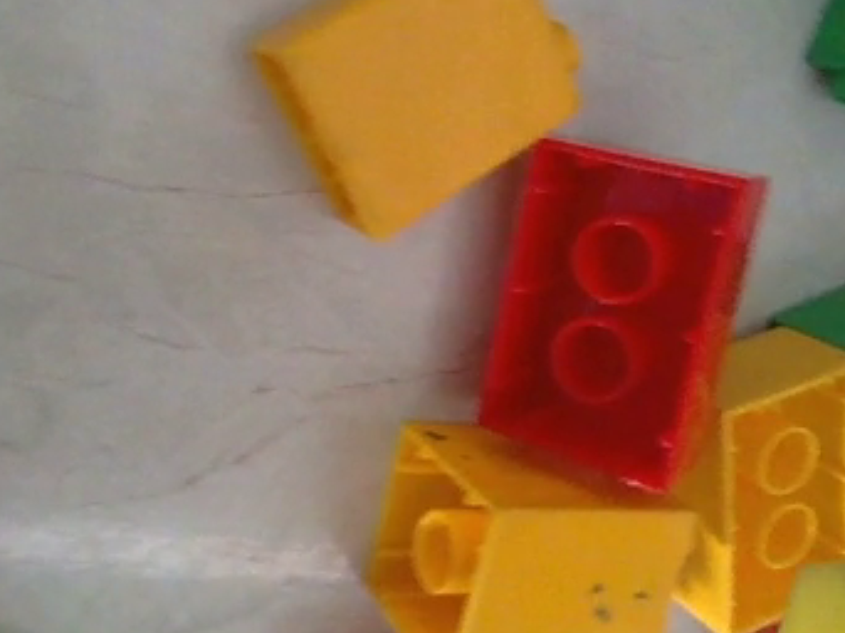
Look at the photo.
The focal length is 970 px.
(1) In the photo, is the ringed red brick at (618, 310) right or left of the smooth orange brick at (416, 67)?
Solution: right
(2) In the camera frame, which vertical direction should the end effector take to move away from the smooth orange brick at (416, 67): up or down?
Solution: down
(3) To be placed on the ringed red brick at (618, 310), does the yellow brick at (539, 582) have to go down or up in the frame?
Solution: up
